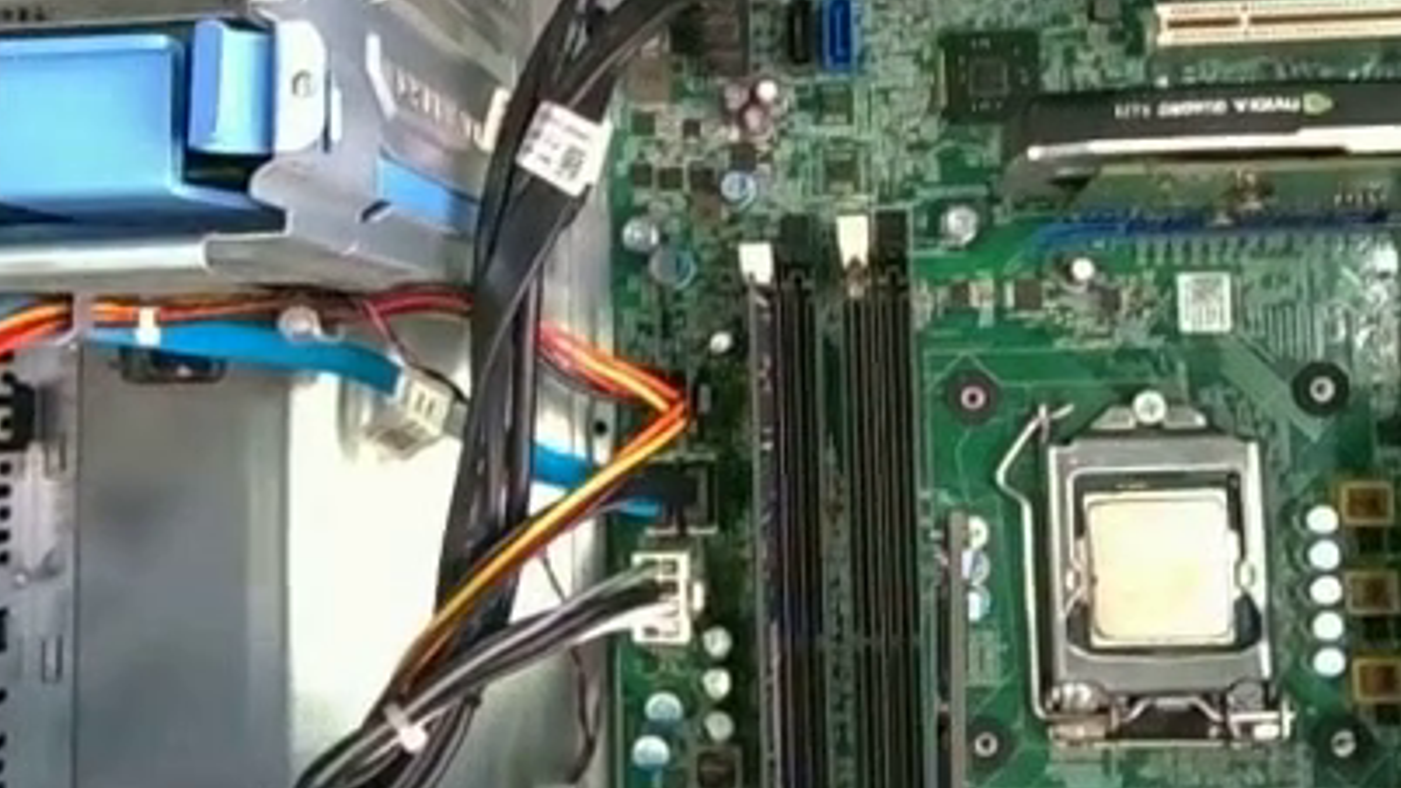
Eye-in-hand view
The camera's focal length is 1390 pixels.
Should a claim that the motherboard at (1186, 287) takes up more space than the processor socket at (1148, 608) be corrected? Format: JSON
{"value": "no"}

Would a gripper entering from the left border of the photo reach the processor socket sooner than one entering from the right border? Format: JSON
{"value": "no"}

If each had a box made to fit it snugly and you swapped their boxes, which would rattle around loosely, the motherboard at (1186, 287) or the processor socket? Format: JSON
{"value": "the processor socket"}

